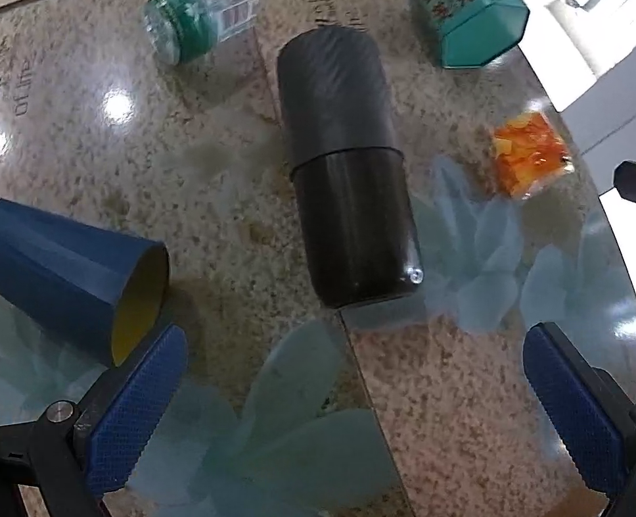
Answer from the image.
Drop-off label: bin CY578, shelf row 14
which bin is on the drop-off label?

The label gives bin CY578.

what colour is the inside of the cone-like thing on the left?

Yellow

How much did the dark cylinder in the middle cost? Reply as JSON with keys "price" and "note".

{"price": null, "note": "can't tell the price from a photo"}

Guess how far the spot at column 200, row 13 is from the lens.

0.237 m.

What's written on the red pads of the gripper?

The pads are blue, with no visible writing.

